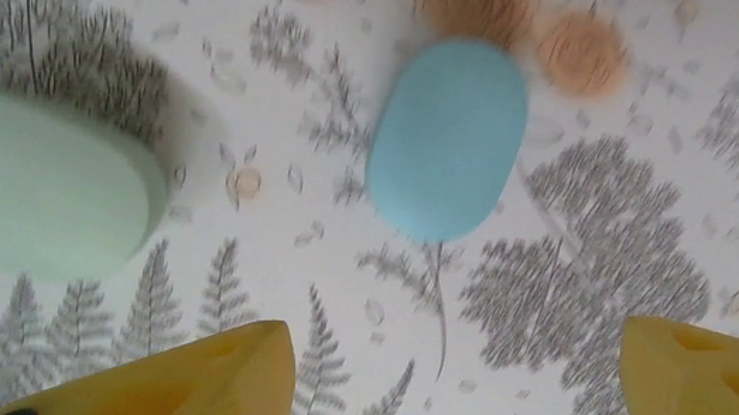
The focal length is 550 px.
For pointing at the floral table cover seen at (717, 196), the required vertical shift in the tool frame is down.
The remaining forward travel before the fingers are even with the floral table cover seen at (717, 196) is 0.107 metres.
